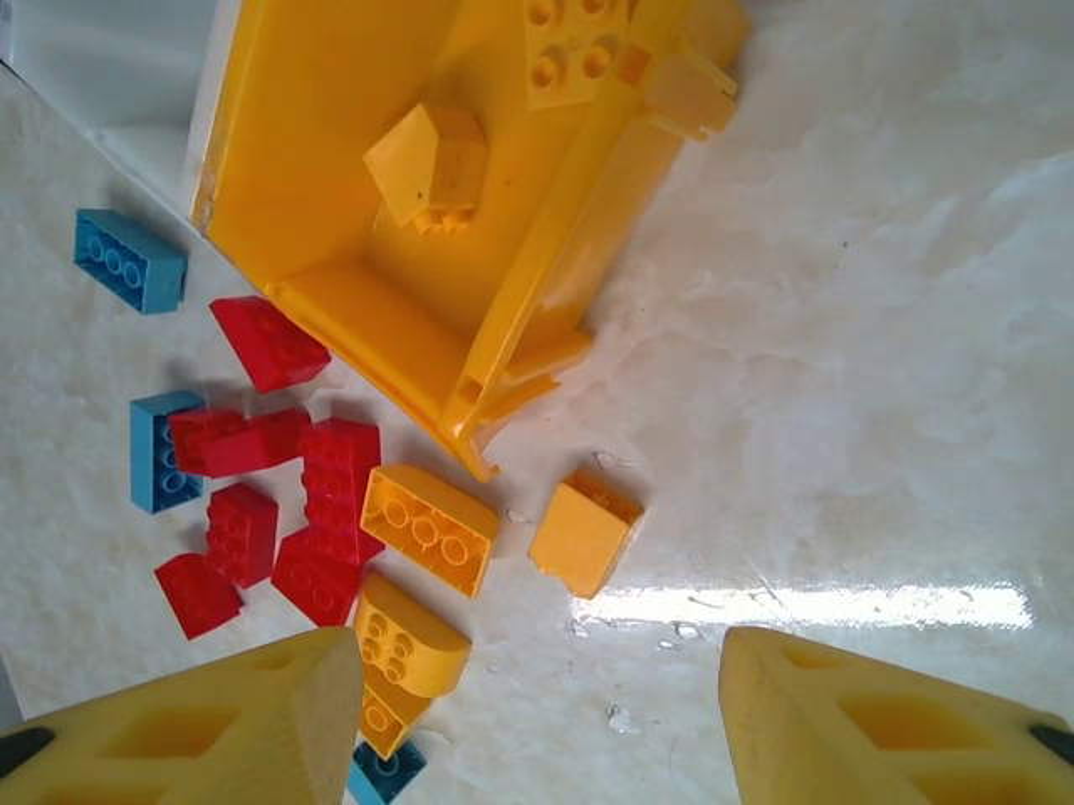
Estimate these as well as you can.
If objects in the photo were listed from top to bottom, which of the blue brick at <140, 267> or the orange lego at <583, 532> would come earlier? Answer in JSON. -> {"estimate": "the blue brick"}
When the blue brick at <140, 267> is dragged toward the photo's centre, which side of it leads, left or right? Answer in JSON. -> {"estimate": "right"}
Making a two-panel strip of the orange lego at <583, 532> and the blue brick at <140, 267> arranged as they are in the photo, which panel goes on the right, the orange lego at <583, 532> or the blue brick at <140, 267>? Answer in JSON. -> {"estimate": "the orange lego"}
